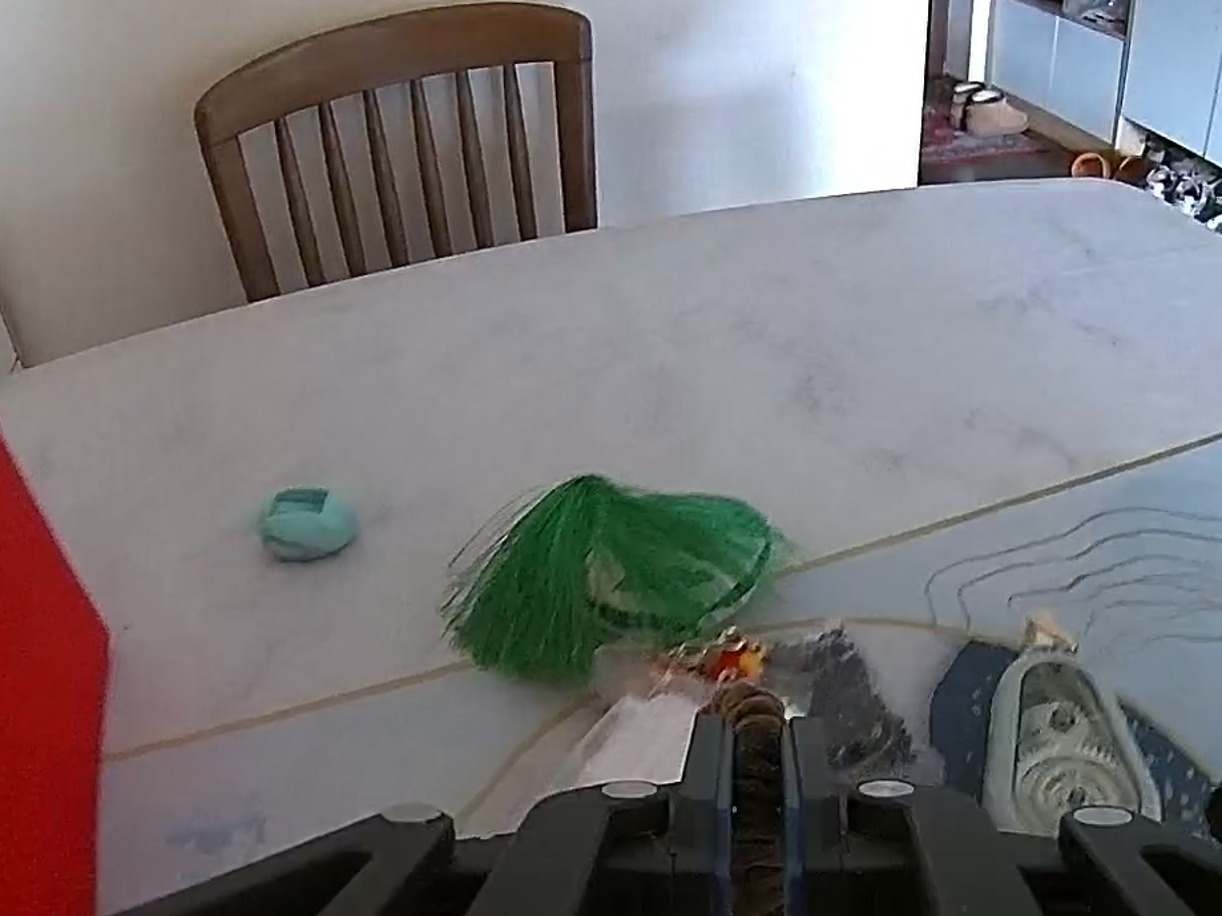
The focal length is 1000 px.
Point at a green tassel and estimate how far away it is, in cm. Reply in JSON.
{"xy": [597, 561], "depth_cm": 30.6}
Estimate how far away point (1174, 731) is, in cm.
30.0
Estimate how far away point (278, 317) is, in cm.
50.5
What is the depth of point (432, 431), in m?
0.423
